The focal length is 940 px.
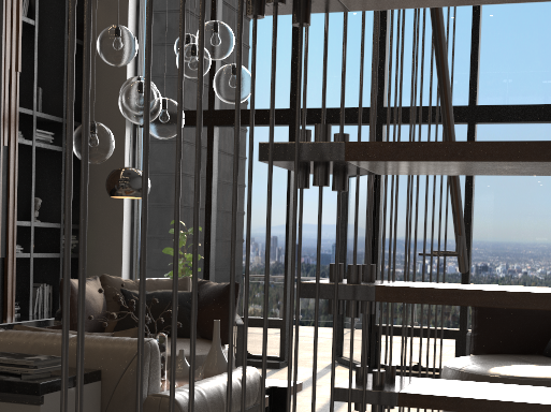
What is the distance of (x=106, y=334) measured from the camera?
3719 mm

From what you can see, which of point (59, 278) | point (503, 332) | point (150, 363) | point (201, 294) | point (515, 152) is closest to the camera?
point (515, 152)

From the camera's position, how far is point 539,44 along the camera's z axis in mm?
8586

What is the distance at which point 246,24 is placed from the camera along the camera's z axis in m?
9.52

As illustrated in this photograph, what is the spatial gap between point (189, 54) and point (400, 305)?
14.7 ft

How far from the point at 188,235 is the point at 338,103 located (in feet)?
6.63

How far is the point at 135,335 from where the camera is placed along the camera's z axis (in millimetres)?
3644

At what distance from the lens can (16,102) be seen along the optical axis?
8266mm

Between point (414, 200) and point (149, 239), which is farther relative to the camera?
point (149, 239)

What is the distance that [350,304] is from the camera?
1.69 meters

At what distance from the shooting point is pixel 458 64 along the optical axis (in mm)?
8818

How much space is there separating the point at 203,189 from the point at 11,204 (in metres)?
2.10

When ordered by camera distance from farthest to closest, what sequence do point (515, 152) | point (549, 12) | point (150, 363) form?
1. point (549, 12)
2. point (150, 363)
3. point (515, 152)

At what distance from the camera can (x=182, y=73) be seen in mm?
1107

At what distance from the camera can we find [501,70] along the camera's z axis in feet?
28.5

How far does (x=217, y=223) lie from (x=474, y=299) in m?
7.98

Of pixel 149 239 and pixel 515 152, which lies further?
pixel 149 239

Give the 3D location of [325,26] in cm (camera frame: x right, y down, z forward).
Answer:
(8, -28, 150)

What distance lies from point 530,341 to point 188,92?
4400mm

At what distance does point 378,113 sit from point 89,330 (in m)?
3.45

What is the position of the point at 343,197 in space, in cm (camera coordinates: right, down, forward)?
(70, -8, 974)

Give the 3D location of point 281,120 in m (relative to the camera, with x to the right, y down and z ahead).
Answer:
(0.06, -0.82, 9.23)

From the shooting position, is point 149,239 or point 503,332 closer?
point 503,332
